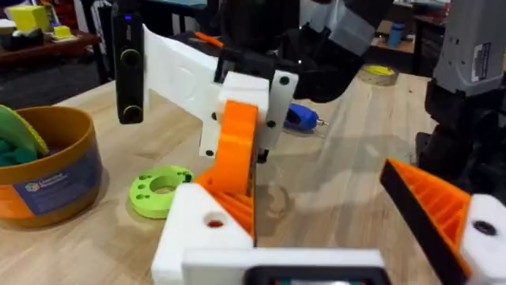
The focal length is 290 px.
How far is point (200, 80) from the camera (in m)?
0.25
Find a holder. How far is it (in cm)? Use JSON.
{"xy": [145, 195], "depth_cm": 36.3}
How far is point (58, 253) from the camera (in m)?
0.31
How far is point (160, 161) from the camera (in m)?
0.46
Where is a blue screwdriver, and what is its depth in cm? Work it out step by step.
Position in the image: (300, 117)
Edge pixels: (304, 130), (309, 108)
Span in the image = sqrt((309 - 304)**2 + (130 - 108)**2) = 23 px
Real span ~ 4.2 cm
Distance = focal length * real span / span in the image = 290 * 4.2 / 23 = 53.0 cm
